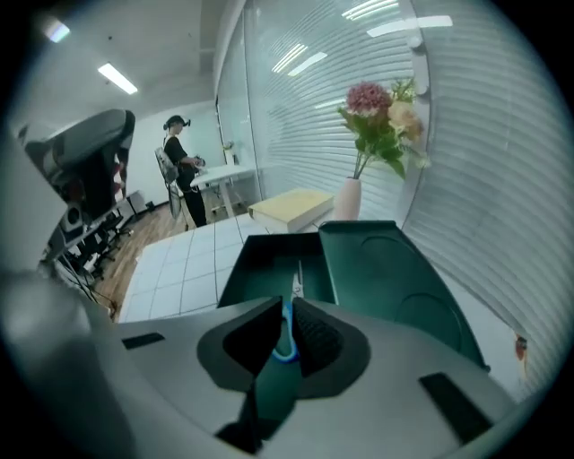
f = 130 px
| 3D distance between the surface at (239, 264) and the surface at (175, 171) | 65 inches |
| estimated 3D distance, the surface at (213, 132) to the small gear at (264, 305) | Not in view |
| the far-off person depth from viewpoint | 45 inches |
